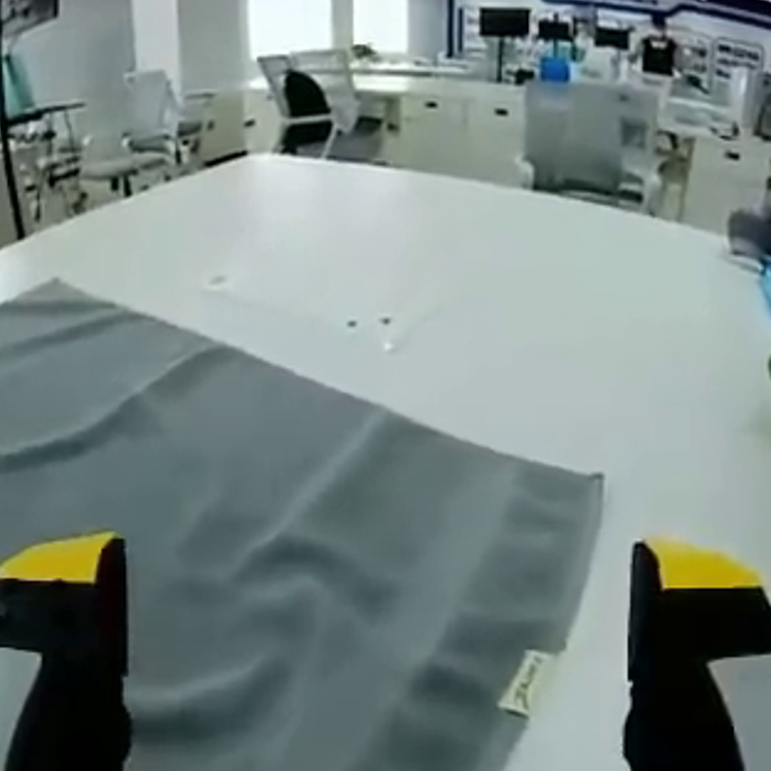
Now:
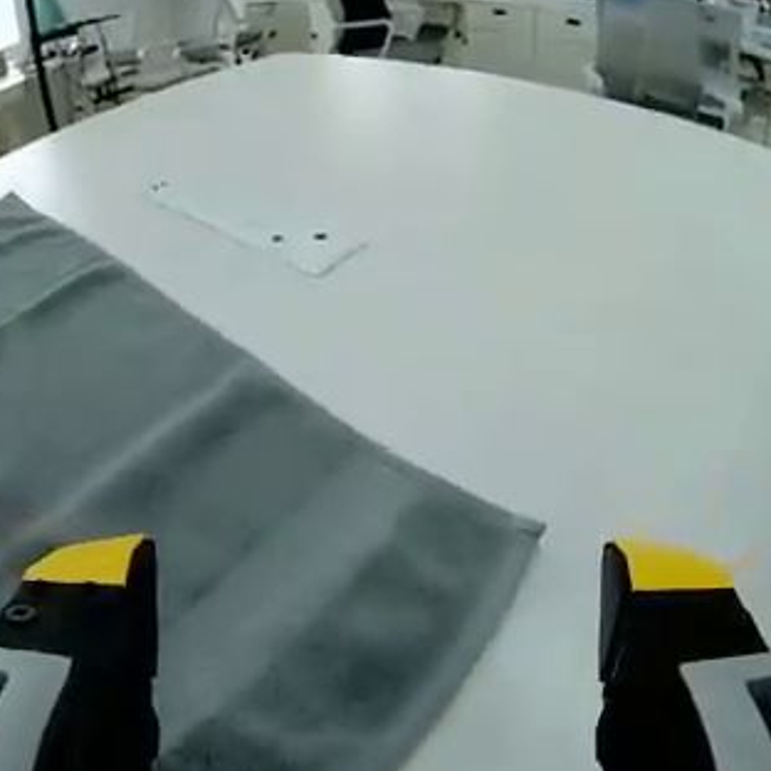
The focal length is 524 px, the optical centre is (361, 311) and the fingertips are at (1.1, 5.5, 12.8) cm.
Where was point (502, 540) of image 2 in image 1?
[581, 487]
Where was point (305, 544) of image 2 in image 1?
[470, 510]
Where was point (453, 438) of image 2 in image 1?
[531, 439]
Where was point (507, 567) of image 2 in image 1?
[588, 501]
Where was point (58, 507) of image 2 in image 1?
[276, 522]
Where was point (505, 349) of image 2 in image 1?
[543, 386]
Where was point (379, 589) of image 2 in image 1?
[522, 525]
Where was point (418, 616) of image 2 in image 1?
[550, 535]
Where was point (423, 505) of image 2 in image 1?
[528, 475]
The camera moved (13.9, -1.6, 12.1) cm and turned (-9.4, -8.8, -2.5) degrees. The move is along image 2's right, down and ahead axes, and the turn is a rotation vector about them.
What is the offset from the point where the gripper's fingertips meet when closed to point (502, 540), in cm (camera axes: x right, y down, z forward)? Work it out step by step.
Match in image 1: (581, 487)
Lens distortion: too large to triangulate
Depth ≈ 19.5 cm
Right of the camera ≈ 5.8 cm
Down from the camera ≈ 9.4 cm
From the fingertips = (right, down, depth) − fingertips = (5.8, 9.4, 19.5) − (1.1, 5.5, 12.8) = (4.7, 3.9, 6.7) cm
Is that point where the fingertips would close? no
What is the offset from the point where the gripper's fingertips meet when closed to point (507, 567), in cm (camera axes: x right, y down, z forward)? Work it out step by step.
Match in image 1: (588, 501)
Lens distortion: too large to triangulate
Depth ≈ 18.5 cm
Right of the camera ≈ 5.8 cm
Down from the camera ≈ 10.2 cm
From the fingertips = (right, down, depth) − fingertips = (5.8, 10.2, 18.5) − (1.1, 5.5, 12.8) = (4.7, 4.7, 5.7) cm
Is that point where the fingertips would close? no
